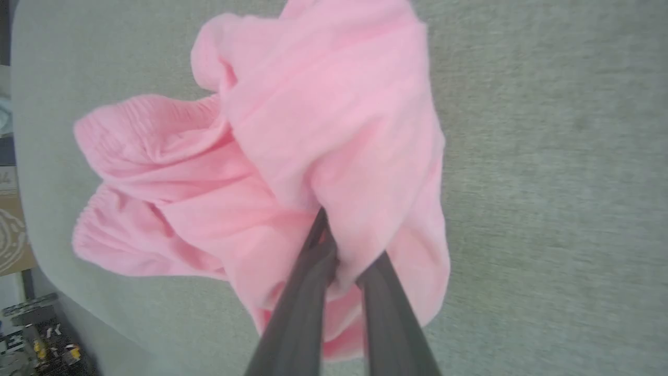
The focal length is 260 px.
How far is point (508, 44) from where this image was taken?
0.114 metres

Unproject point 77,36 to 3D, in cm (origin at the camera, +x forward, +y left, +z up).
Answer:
(24.1, 25.6, 15.1)

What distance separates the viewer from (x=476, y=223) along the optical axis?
124mm

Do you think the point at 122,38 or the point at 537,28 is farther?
the point at 122,38

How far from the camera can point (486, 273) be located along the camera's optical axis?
124mm

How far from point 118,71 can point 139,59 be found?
0.100 ft

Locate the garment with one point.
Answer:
[323,131]

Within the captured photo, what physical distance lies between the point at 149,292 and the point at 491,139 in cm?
30.4

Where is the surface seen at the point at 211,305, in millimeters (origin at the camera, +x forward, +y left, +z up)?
(204, 98, -94)

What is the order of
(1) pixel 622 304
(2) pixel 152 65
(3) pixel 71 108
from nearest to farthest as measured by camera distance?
(1) pixel 622 304
(2) pixel 152 65
(3) pixel 71 108

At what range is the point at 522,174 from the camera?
0.380ft

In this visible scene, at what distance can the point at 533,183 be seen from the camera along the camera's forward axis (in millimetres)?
114

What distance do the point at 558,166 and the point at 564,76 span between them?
1.53 inches

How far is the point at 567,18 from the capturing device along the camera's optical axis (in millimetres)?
106

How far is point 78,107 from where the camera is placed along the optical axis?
244 mm

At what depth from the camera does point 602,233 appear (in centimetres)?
10.6

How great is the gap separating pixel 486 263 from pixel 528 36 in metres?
0.106

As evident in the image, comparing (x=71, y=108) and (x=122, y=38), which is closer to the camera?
(x=122, y=38)
